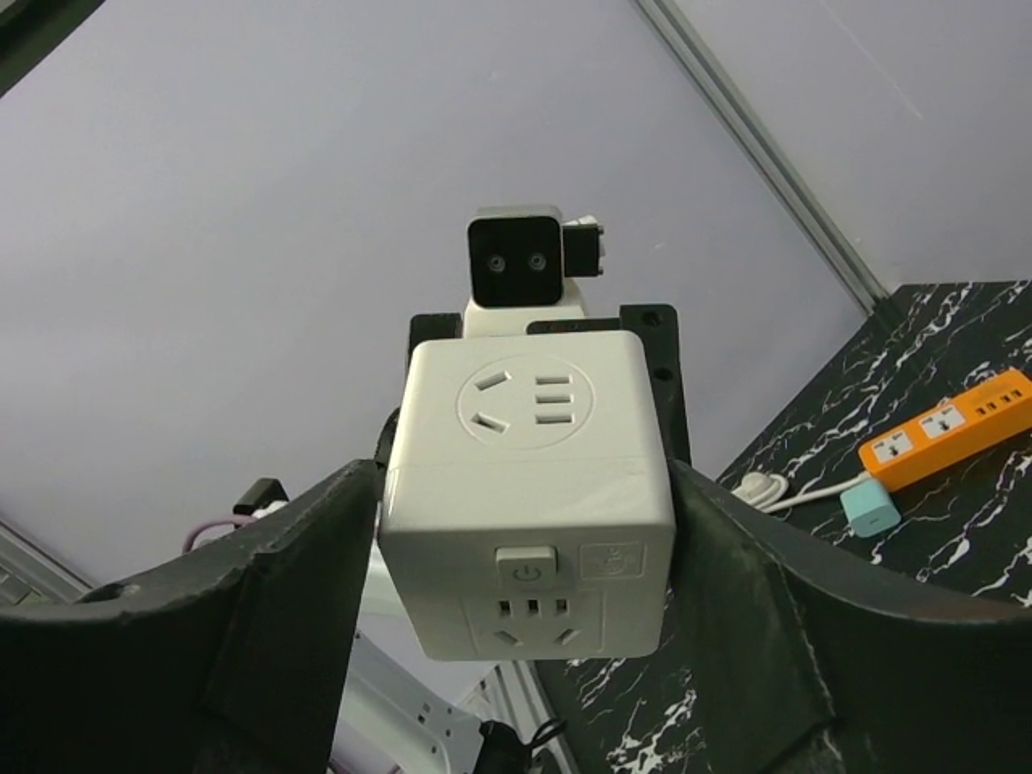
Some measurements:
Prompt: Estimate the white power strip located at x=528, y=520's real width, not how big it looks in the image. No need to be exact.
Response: 2 in

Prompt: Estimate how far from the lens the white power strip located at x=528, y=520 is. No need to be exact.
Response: 5 in

